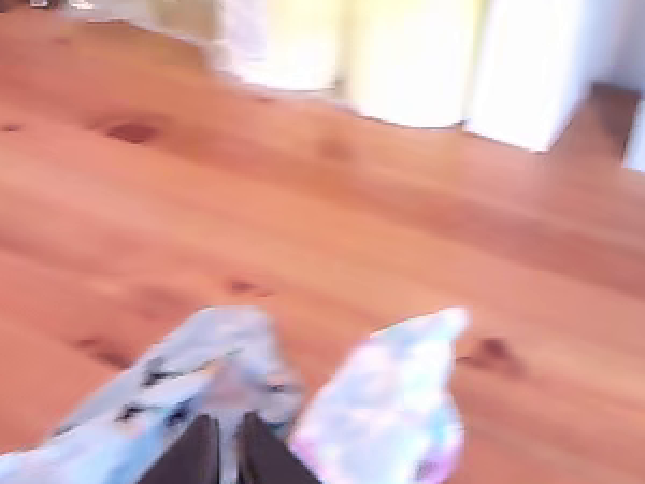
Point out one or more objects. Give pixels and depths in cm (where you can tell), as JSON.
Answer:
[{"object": "bird-print socks", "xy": [69, 474], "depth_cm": 38.6}, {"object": "tie-dye socks", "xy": [381, 420]}]

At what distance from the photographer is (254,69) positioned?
74.1cm

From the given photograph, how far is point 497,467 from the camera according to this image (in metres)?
0.470

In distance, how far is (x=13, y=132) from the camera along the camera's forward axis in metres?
0.692

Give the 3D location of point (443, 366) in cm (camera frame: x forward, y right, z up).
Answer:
(42.9, 5.2, -5.4)

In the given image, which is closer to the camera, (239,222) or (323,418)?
(323,418)

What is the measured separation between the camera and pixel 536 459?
1.559ft

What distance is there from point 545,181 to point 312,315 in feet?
0.670

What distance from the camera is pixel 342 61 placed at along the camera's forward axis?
73.6cm

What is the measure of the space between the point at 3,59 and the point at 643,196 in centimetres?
49.9

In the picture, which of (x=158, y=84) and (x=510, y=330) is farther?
(x=158, y=84)

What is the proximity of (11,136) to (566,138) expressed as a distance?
39.4cm

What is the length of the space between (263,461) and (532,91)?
582mm

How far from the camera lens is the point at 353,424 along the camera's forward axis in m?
0.426

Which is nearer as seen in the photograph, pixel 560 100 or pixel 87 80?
pixel 560 100

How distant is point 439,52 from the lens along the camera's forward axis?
0.676 metres

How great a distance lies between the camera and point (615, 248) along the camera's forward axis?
1.986 ft

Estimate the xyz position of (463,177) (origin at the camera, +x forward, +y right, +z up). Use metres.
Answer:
(0.662, 0.093, 0.043)
